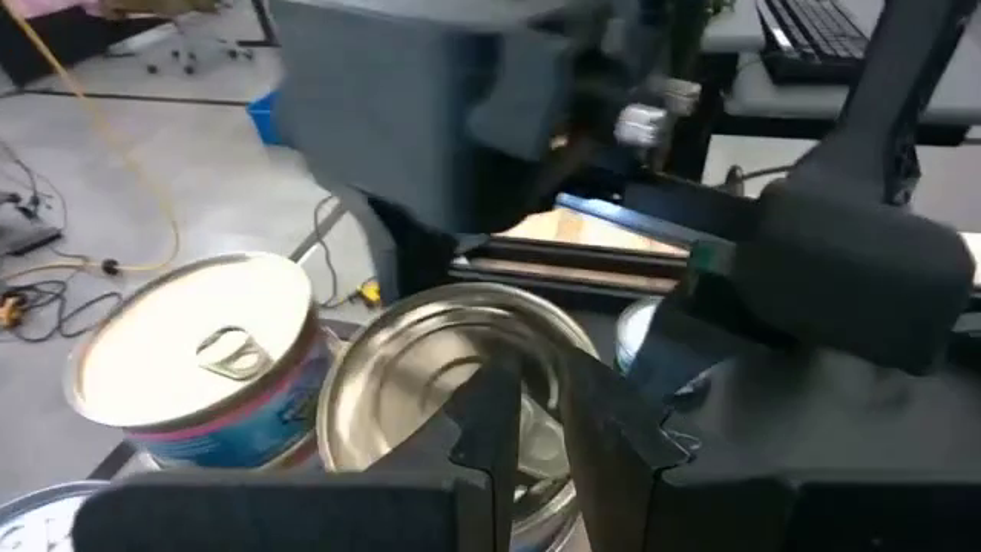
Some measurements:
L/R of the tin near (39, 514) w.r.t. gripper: left
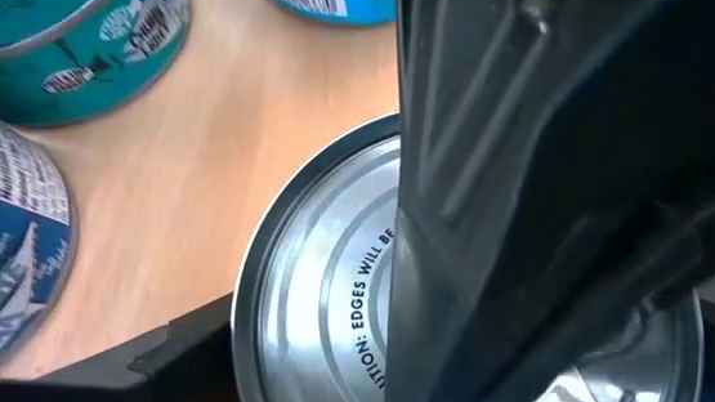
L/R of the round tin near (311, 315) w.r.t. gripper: left
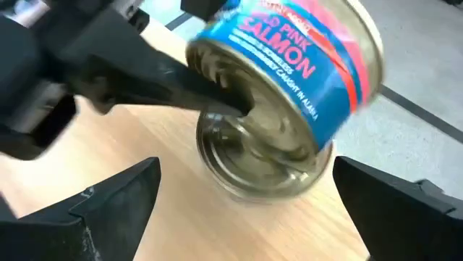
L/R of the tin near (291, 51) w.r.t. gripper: right
